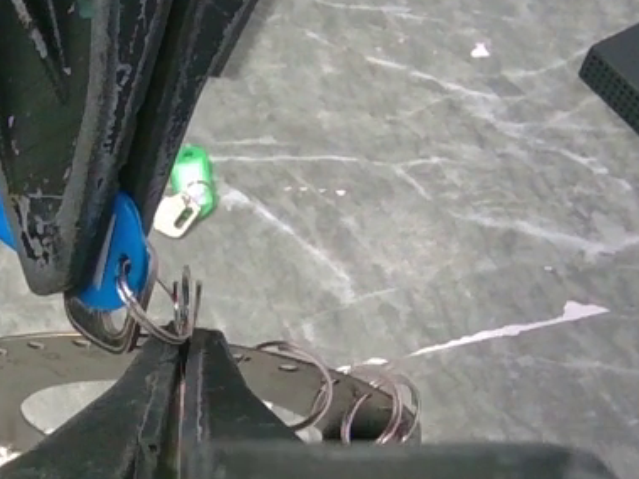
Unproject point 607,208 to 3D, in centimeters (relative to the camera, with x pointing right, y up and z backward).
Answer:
(15.2, 1.6, -41.7)

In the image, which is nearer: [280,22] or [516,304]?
[516,304]

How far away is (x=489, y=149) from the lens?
436 mm

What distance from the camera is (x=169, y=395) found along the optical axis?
0.339 ft

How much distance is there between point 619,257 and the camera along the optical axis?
40.2 cm

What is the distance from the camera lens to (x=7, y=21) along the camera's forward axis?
0.120 metres

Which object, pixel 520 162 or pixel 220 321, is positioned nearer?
pixel 220 321

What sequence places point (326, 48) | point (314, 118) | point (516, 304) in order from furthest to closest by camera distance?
point (326, 48) > point (314, 118) > point (516, 304)

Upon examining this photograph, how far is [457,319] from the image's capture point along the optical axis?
1.253 ft

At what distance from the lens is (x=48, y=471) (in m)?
0.072

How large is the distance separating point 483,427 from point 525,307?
0.222ft

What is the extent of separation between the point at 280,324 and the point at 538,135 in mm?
188

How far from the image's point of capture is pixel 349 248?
40.1 centimetres

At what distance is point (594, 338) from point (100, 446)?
0.338 metres

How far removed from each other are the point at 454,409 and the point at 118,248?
270mm

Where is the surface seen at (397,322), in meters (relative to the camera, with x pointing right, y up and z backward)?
(0.038, -0.043, -0.380)

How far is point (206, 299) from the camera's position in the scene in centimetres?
38.4

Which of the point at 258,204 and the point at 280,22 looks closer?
the point at 258,204

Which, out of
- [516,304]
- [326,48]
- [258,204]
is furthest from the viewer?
[326,48]

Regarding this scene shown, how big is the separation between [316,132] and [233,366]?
33.3 cm

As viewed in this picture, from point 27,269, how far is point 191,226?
11.09 inches

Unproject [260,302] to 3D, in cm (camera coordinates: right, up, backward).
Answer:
(-3.2, -3.3, -38.3)

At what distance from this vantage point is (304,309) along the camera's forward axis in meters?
0.382
